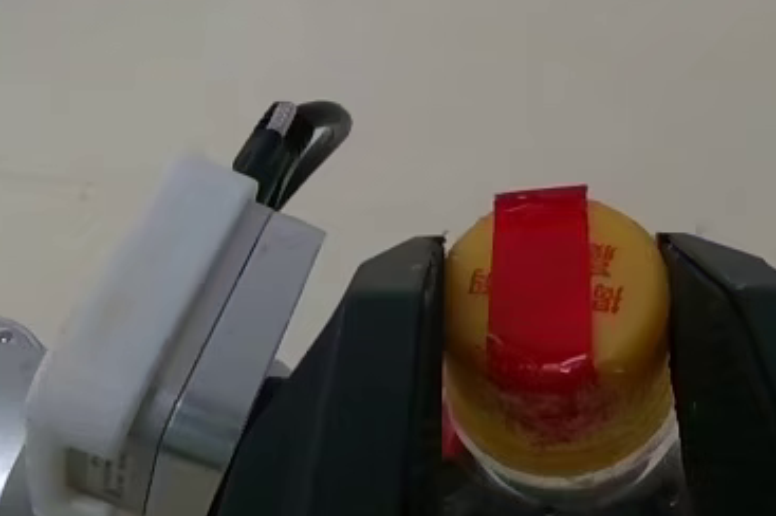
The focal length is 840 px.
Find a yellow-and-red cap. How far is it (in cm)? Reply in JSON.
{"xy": [555, 330], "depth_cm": 9.0}
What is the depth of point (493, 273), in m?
0.097
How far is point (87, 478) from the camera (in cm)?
11.2
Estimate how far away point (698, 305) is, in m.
0.083
